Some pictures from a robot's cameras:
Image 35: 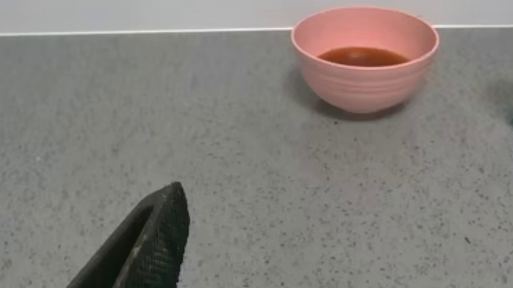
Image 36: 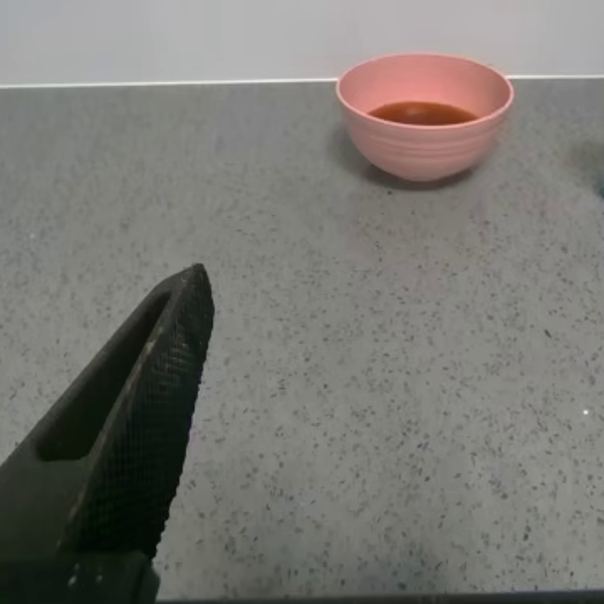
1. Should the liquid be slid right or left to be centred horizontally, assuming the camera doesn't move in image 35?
left
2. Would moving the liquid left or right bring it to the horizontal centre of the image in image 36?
left
